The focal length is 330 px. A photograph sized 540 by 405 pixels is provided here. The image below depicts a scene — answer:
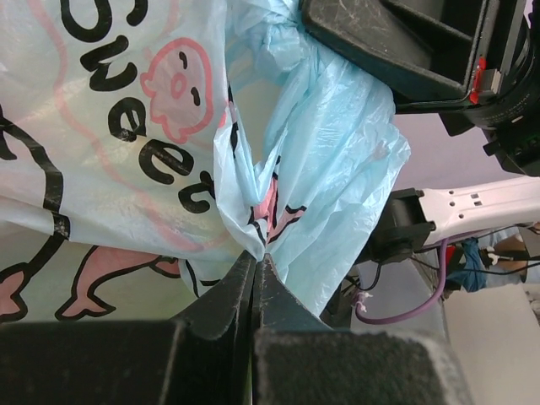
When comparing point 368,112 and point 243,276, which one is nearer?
point 243,276

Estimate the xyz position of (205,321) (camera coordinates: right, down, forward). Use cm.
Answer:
(-1.6, 2.7, 7.5)

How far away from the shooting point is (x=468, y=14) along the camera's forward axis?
140 millimetres

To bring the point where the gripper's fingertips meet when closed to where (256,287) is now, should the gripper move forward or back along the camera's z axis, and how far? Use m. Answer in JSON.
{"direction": "back", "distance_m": 0.046}

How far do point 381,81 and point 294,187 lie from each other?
0.194ft

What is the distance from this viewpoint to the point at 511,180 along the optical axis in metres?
0.413

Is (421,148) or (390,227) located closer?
(390,227)

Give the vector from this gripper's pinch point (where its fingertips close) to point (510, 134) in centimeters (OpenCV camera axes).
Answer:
(18.1, -7.6, 9.0)

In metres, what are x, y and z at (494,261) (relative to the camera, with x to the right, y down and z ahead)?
(0.895, 0.229, 1.333)

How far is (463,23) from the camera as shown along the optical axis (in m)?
0.141

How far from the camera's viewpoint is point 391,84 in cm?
14.1

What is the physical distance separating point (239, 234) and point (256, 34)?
0.074 meters

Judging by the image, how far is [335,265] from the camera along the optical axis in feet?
0.492

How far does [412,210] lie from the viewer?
16.48 inches

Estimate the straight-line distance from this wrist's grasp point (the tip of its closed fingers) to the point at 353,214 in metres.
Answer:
0.048

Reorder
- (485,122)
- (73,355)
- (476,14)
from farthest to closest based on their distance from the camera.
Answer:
(485,122), (476,14), (73,355)

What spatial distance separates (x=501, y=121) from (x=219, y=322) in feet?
0.822

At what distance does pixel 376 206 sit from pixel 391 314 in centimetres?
53.0

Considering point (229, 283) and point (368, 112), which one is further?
point (368, 112)

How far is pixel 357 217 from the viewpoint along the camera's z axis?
0.492 feet

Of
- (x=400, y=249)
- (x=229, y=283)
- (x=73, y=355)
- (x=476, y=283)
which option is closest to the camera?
(x=73, y=355)

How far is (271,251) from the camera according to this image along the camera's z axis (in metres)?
0.142

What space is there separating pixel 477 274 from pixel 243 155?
4.930 feet

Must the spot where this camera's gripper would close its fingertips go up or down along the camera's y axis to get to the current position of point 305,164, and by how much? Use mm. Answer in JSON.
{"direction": "up", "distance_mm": 41}

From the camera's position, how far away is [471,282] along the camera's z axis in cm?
136.2

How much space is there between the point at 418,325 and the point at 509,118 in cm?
59.3

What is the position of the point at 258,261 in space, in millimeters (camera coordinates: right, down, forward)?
(-7, 22, 129)
